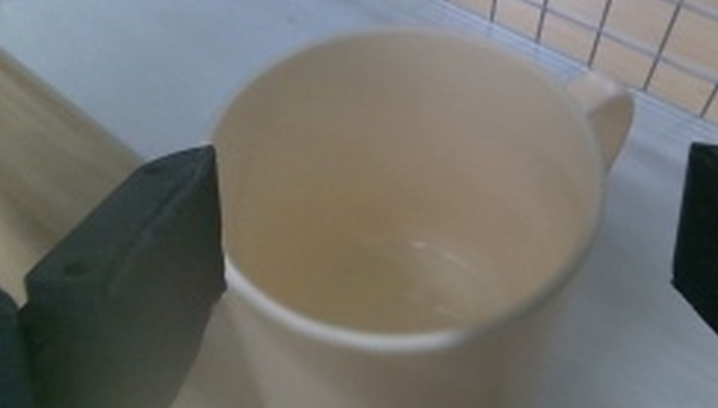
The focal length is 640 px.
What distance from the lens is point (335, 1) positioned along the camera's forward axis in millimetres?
310

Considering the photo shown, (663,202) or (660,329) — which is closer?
(660,329)

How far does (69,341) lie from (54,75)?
25.3 centimetres

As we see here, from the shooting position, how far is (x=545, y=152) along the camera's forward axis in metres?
0.150

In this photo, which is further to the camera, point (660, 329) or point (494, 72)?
point (660, 329)

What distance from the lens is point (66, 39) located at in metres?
0.301

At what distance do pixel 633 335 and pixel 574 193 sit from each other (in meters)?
0.084

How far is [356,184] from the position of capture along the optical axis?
19.2 cm

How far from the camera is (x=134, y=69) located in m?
0.286

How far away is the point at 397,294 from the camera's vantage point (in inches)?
8.37

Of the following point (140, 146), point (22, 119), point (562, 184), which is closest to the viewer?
point (562, 184)

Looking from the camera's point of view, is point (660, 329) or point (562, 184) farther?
point (660, 329)

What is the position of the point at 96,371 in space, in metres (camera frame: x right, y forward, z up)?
(-0.026, 0.068, -0.017)

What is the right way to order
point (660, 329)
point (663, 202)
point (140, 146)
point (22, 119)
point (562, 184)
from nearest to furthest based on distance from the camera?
point (562, 184) → point (660, 329) → point (663, 202) → point (140, 146) → point (22, 119)

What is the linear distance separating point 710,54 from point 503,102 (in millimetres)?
199

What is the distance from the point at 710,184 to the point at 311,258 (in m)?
0.135

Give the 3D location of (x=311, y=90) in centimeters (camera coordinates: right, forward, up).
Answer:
(-1.1, 15.8, 2.8)

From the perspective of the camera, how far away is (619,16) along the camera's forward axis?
31.1 centimetres

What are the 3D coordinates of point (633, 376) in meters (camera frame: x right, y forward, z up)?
(0.083, 0.194, -0.052)

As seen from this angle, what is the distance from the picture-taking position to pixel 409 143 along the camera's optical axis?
0.586ft

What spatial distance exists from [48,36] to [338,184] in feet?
0.639

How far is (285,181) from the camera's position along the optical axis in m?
0.173

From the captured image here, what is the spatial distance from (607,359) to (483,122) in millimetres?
88
